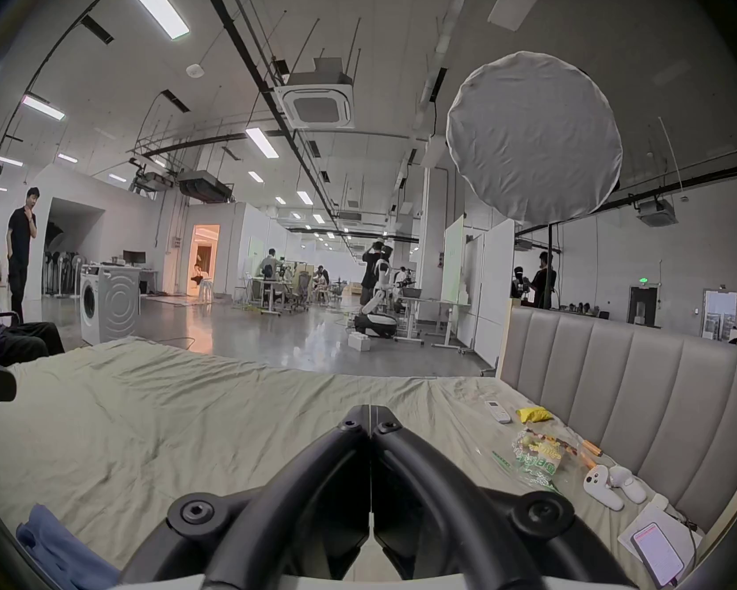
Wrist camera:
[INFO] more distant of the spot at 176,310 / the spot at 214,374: spot at 176,310
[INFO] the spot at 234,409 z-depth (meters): 0.6
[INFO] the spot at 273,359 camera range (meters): 2.6
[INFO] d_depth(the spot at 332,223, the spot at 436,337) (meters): 3.1
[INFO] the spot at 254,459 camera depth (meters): 0.4
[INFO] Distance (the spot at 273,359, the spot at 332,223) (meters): 6.0
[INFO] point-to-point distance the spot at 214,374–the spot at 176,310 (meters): 5.0
